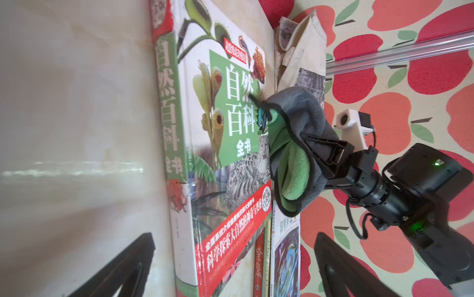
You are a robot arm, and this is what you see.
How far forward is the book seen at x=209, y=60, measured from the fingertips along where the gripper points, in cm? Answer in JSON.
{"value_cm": 10.4}
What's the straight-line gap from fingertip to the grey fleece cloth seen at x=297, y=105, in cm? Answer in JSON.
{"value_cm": 21.0}
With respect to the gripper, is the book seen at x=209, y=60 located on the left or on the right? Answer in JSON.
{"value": "left"}
